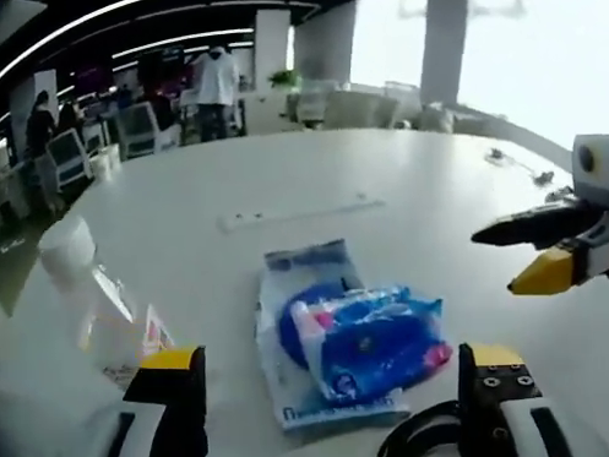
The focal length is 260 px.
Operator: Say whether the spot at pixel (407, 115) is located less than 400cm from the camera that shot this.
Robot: Yes.
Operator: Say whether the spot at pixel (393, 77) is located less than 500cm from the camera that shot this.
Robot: Yes.
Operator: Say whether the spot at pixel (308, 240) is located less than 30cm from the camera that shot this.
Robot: No.
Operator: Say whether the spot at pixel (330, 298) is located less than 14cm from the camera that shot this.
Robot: No.
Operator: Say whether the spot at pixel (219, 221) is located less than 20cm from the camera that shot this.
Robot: No.
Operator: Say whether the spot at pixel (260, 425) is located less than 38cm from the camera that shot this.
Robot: Yes.
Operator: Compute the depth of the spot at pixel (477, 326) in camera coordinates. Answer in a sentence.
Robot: The camera is separated from the spot at pixel (477, 326) by 23.4cm.
